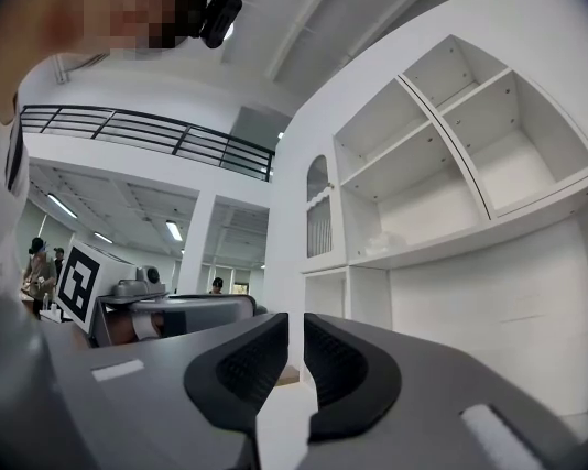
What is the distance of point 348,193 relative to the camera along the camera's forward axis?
0.652m

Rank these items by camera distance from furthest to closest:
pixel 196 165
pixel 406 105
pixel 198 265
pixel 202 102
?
pixel 202 102 > pixel 196 165 > pixel 198 265 > pixel 406 105

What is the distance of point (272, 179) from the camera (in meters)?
2.565

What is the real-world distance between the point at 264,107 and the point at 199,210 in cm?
274.7

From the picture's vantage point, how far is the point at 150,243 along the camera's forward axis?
14.657ft

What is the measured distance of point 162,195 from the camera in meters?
2.391

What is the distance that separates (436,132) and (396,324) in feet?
2.213

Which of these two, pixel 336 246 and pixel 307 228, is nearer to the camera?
pixel 336 246

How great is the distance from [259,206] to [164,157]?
1.521m

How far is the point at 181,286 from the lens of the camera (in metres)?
1.545

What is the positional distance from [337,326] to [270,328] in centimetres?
3.8

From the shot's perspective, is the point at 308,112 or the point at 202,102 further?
the point at 202,102

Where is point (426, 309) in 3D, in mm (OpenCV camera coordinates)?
(456, 263, 458)

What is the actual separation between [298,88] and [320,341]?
4786 millimetres

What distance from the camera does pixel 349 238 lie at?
1.875ft

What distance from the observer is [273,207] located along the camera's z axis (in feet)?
7.332

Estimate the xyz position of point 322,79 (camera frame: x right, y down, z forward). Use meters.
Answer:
(0.650, -3.620, 2.971)

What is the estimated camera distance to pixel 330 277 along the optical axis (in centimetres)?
73.0

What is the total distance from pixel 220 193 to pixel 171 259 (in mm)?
5157

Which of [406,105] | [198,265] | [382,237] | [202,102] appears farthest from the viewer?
[202,102]

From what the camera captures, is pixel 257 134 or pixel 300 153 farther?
pixel 257 134

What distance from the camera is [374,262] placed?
490 mm

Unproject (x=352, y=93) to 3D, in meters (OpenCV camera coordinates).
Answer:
(0.482, -1.161, 1.058)
